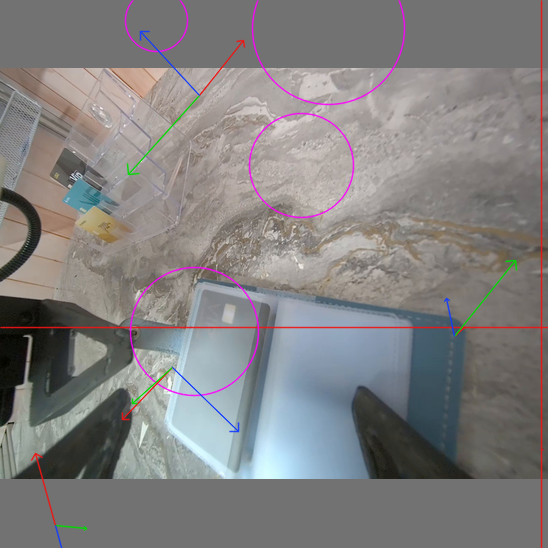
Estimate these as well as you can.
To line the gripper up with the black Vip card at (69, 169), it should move 21.9 centimetres left and 6.1 centimetres up.
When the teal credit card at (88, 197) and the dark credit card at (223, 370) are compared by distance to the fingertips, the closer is the dark credit card.
